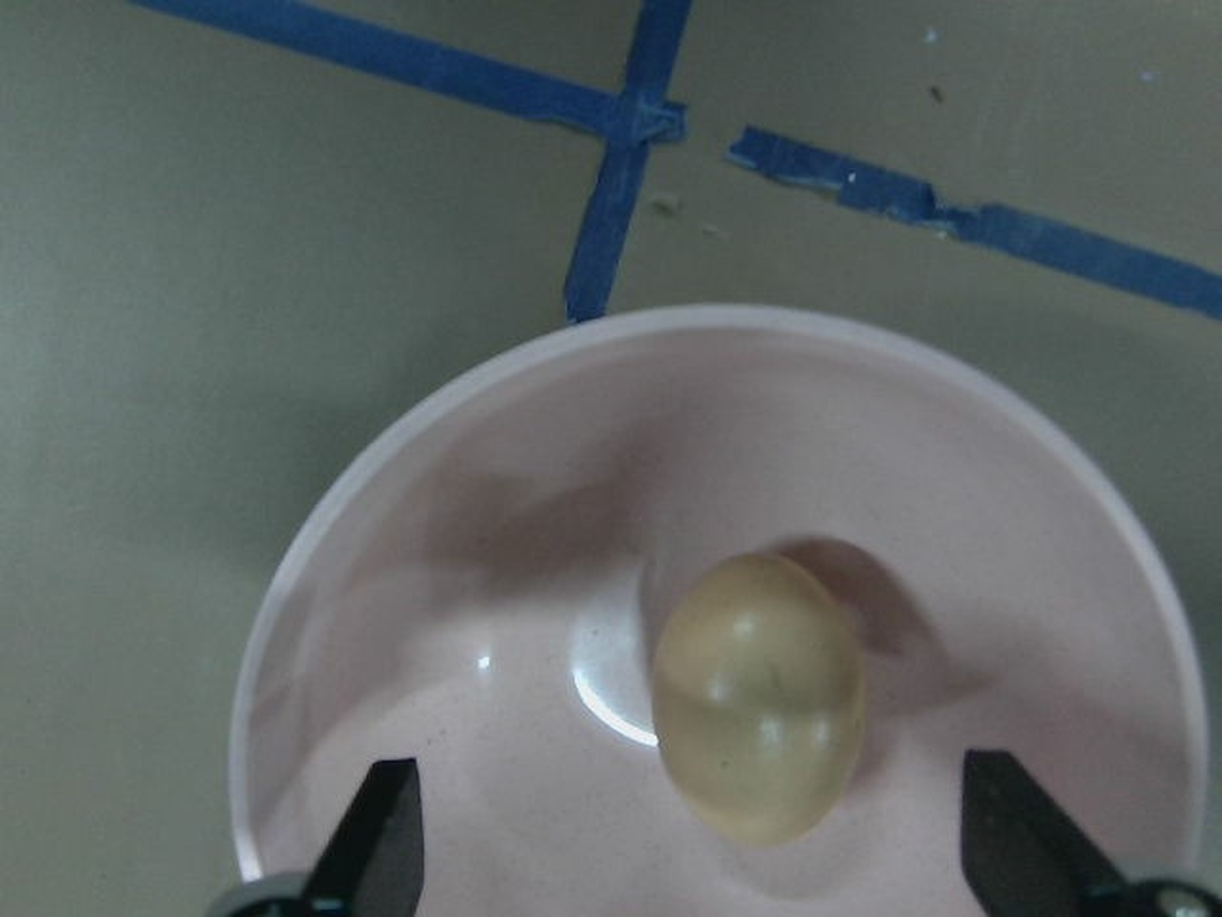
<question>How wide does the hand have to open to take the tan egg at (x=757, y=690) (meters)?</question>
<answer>Roughly 0.041 meters</answer>
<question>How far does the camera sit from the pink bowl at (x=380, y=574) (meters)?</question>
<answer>Roughly 0.161 meters</answer>
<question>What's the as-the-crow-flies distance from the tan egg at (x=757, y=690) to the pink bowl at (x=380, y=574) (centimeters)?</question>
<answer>Roughly 7.2 centimeters</answer>
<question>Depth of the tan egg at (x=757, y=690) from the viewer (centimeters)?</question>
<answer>Roughly 16.3 centimeters</answer>
